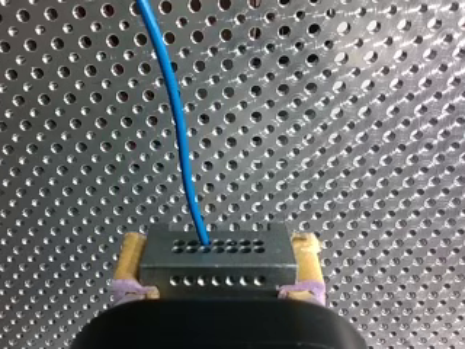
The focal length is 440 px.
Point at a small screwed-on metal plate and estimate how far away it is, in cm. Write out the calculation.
Pixel: (240, 266)
Edges: (141, 261), (295, 261)
Size in the image = 295 - 141 = 154 px
True size ≈ 3.9 cm
Distance from the camera = focal length * true size / size in the image = 440 * 3.9 / 154 = 11.1 cm
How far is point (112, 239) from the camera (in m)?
0.395
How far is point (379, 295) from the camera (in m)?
0.406
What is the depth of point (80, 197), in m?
0.372
